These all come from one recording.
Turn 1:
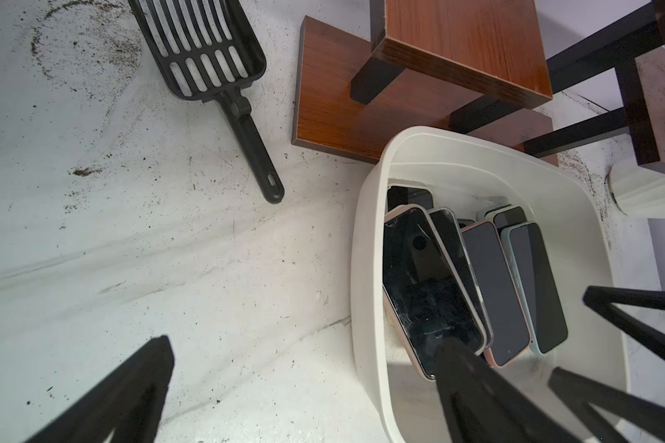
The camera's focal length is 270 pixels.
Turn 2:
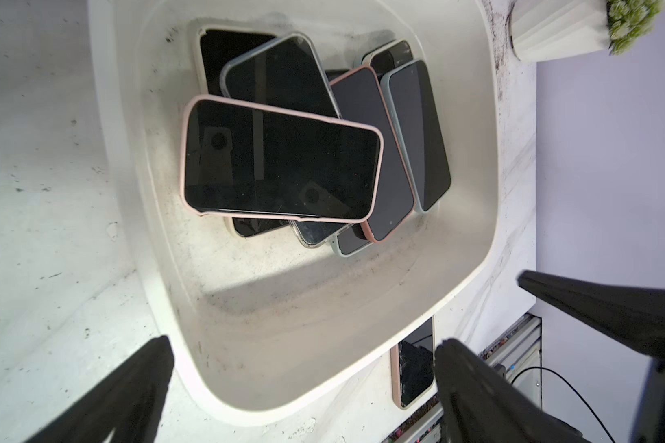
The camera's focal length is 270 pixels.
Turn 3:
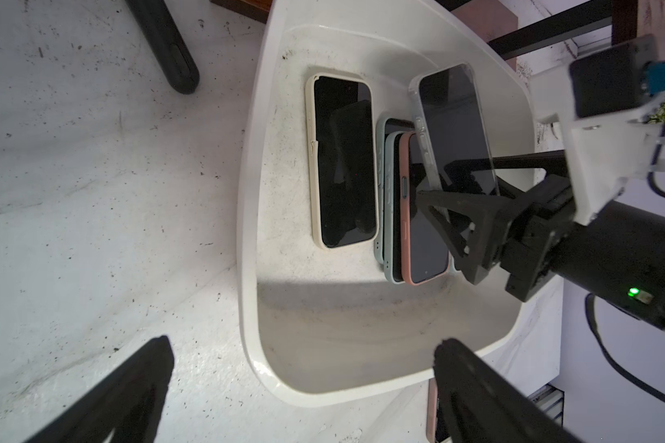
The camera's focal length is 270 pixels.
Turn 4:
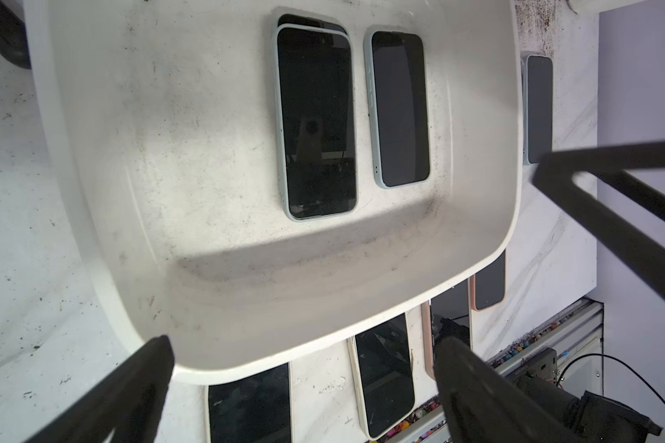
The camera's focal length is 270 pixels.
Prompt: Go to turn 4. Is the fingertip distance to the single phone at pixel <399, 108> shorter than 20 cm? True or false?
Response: false

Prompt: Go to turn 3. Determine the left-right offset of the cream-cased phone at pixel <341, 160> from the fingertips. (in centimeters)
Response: right 3.2 cm

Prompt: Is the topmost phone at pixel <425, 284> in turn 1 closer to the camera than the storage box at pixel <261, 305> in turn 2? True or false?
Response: false

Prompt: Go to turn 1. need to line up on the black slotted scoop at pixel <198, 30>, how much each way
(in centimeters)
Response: left 11.1 cm / up 10.6 cm

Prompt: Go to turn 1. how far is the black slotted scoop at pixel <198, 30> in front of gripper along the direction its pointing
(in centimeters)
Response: 25.8 cm

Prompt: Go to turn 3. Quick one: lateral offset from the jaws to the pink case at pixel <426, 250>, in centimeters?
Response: right 13.0 cm

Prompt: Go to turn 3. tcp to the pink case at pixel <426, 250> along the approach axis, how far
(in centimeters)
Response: 18.3 cm

